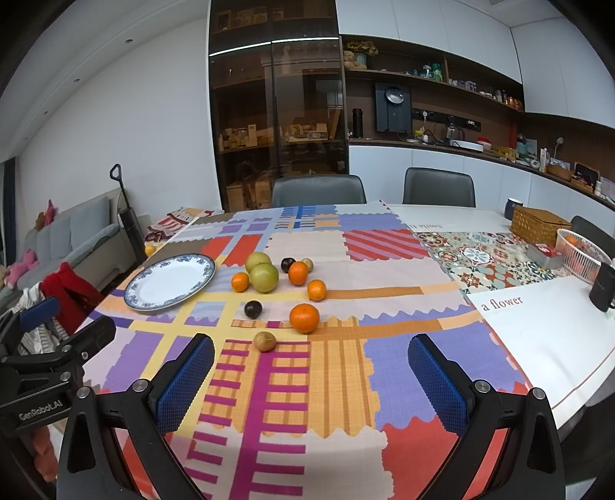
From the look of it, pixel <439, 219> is 69.4 centimetres from the camera.
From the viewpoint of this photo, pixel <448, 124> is 138.2 centimetres away.
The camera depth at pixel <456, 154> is 116.6 centimetres.
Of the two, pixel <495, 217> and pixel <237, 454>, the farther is pixel <495, 217>.
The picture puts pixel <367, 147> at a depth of 119.2 centimetres.
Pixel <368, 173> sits 126.9 centimetres from the camera.
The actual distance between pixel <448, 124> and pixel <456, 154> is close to 49.0 centimetres.
